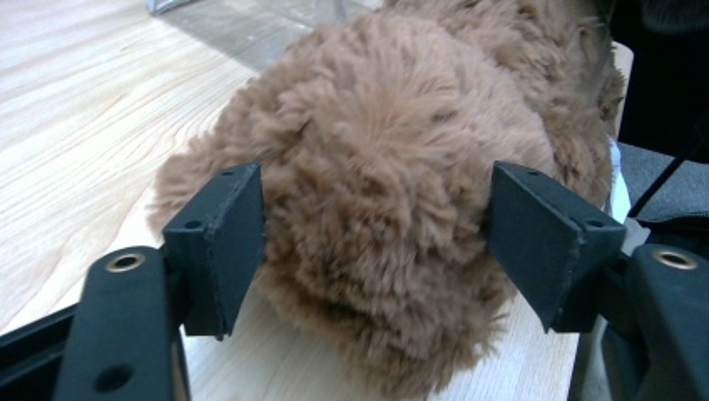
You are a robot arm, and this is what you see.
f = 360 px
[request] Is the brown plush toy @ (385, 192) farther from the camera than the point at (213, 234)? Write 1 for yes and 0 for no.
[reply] 1
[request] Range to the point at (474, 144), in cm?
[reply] 10.2 cm
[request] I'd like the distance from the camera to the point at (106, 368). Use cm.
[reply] 4.8 cm
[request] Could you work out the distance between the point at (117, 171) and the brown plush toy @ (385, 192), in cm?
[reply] 21.6 cm
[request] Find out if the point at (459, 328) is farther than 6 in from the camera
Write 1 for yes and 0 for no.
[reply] 0
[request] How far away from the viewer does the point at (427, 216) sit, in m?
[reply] 0.098 m
